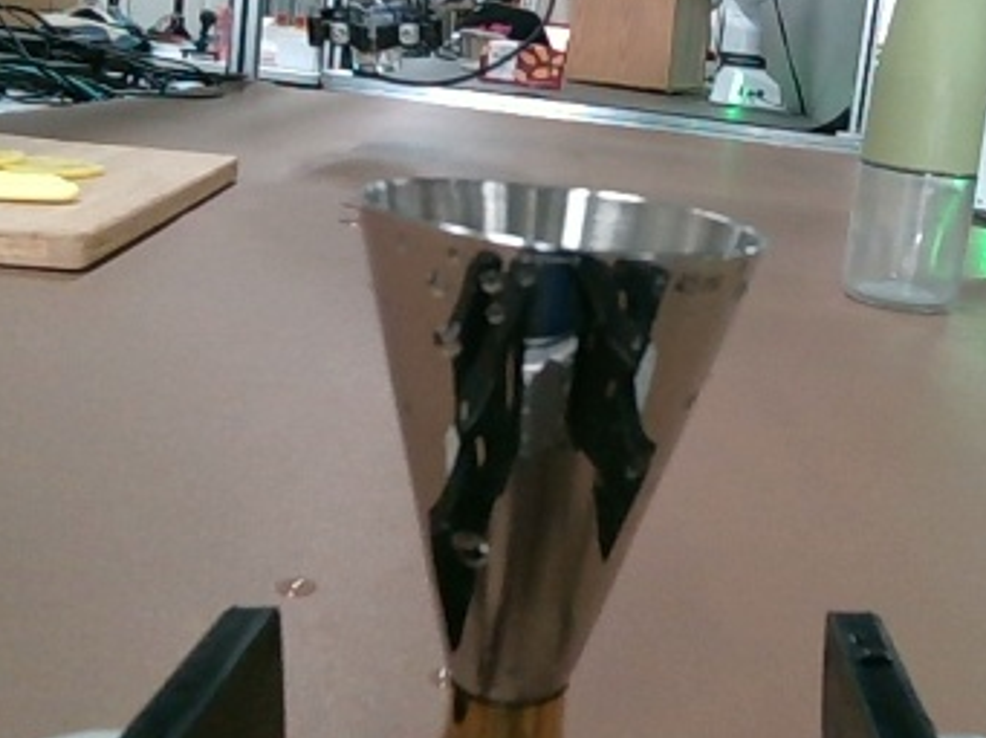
gripper lateral delta to the jigger at pixel (559, 386): Right: 0.004 meters
Image up/down needed from the tool axis for the jigger at pixel (559, 386): Up
